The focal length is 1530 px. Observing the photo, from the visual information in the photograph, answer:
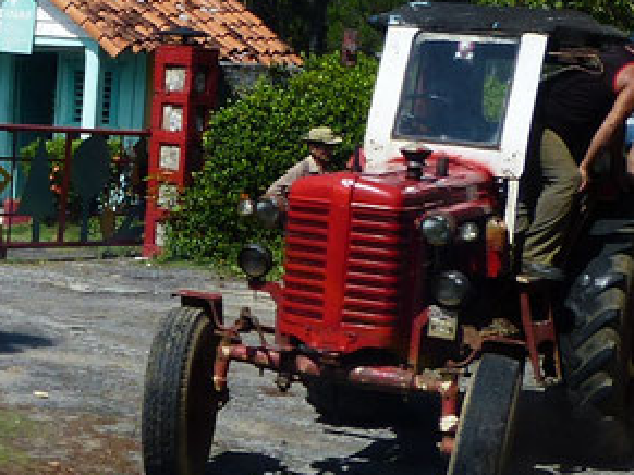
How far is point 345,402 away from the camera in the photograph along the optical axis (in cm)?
862

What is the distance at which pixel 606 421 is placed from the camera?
308 inches

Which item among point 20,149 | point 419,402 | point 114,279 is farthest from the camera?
point 20,149

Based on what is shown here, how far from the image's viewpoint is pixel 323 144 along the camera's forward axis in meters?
9.55

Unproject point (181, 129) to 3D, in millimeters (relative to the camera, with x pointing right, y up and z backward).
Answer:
(-1298, 1038, -14694)

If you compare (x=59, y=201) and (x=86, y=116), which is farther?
(x=86, y=116)

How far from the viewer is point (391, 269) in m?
6.57

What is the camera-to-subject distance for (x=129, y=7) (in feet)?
64.8

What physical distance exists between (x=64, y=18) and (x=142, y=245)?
5615 millimetres

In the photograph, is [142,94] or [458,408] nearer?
[458,408]

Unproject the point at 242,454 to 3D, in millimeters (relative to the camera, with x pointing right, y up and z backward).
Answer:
(-371, -1087, -7733)

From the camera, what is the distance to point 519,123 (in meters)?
7.33

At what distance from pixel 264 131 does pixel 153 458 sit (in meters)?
7.82

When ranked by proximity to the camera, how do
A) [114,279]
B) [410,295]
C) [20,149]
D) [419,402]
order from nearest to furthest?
[410,295] < [419,402] < [114,279] < [20,149]

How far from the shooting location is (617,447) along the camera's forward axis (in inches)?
314

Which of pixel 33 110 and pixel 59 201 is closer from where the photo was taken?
pixel 59 201

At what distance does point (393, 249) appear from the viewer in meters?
6.56

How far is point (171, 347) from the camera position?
6.71 m

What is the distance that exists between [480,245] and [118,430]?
222 cm

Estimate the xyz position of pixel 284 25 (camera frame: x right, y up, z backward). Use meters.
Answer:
(-0.86, 5.57, -39.87)

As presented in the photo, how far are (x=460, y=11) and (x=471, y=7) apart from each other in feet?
0.20

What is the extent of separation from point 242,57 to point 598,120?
11612mm

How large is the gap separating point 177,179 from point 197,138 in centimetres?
46
